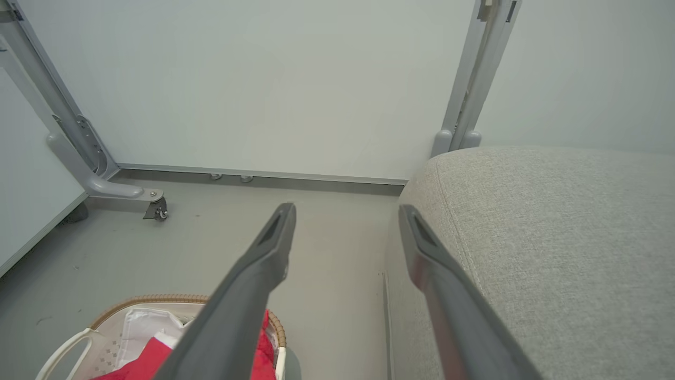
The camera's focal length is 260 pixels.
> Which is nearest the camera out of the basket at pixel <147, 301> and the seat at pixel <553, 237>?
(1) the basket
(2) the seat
(2) the seat
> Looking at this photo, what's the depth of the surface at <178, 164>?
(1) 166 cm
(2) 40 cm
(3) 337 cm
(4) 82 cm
(4) 82 cm
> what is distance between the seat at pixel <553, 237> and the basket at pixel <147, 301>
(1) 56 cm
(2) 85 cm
(1) 56 cm
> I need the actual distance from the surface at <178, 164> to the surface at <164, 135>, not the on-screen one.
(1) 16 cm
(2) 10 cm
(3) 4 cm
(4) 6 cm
(2) 10 cm
